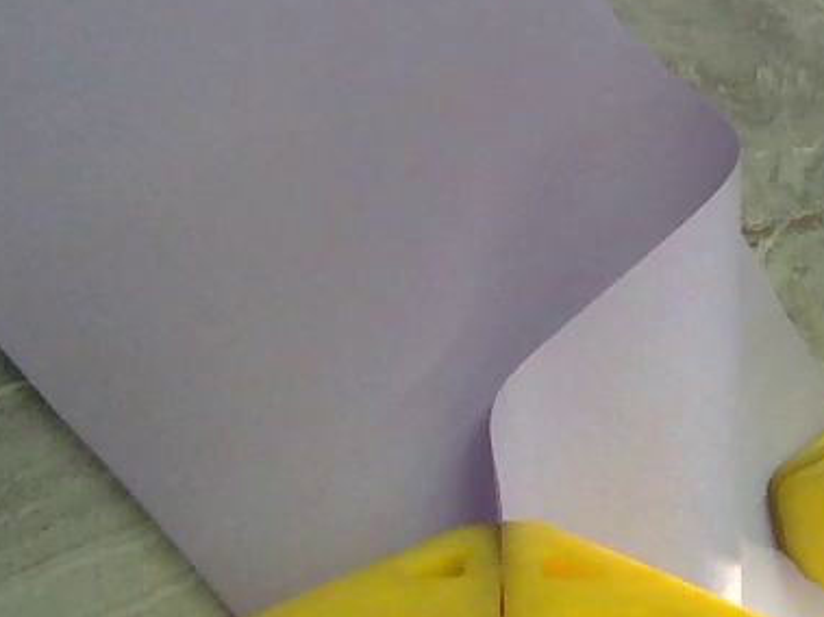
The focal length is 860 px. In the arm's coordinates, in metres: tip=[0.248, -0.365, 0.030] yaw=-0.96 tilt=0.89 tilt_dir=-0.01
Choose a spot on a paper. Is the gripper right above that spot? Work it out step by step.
Paper: pixel (216, 44)
Going straight down, the gripper lands at: (434, 563)
Gap right in the picture ≈ -0.032 m
Gap up in the picture ≈ 0.058 m
Picture right, in the arm's axes = (cos(yaw), sin(yaw)) = (cos(-0.96), sin(-0.96)) = (0.574, -0.819)
Picture up, in the arm's axes = (-sin(yaw), cos(yaw)) = (0.819, 0.574)
Move = gap right · picture right + gap up · picture up = -0.032 · (0.574, -0.819) + 0.058 · (0.819, 0.574) = (0.029, 0.059) m
Goal = tip + move = (0.248, -0.365) + (0.029, 0.059) = (0.277, -0.306) m
Length of the move = √(0.029² + 0.059²) = 0.066 m
Lined up (within 0.02 m)? 0.066 ≥ 0.02, so no
